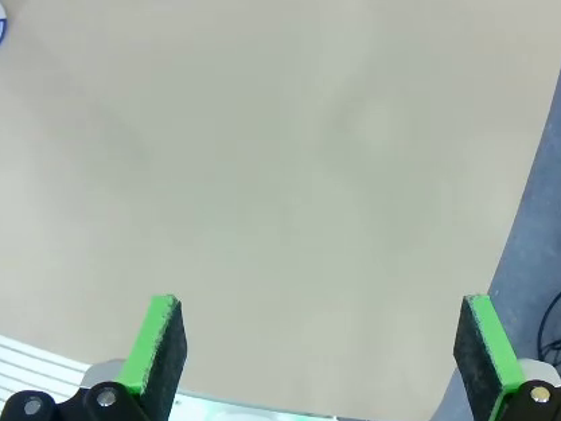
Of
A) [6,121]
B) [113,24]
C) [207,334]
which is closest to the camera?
[113,24]

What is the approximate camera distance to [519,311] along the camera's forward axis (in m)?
1.47

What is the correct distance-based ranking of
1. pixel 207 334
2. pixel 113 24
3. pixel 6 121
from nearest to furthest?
pixel 113 24 < pixel 6 121 < pixel 207 334

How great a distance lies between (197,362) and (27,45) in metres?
0.34

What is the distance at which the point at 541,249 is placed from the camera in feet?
4.58

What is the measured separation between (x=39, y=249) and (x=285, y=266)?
0.781 feet

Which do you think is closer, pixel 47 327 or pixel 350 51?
pixel 350 51

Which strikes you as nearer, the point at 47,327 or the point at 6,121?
the point at 6,121

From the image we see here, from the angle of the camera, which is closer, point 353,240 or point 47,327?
point 353,240

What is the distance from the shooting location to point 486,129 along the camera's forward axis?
386 mm

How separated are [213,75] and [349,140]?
122 mm

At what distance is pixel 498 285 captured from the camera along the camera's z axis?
1444 mm

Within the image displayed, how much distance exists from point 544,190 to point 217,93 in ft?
4.19

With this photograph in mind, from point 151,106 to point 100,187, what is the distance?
0.283 feet

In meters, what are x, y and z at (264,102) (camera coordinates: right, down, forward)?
(-0.014, -0.086, 0.386)

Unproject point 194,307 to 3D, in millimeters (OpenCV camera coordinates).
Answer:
(-81, 90, 447)

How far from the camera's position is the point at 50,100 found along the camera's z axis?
390 mm

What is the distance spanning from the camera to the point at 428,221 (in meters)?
0.41

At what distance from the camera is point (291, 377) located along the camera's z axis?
0.47 meters

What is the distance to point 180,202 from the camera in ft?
1.36

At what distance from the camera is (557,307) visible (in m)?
1.46

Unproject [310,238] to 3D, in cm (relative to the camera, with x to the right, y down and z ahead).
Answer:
(2.5, 2.4, 42.2)

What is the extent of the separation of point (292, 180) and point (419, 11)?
6.84 inches
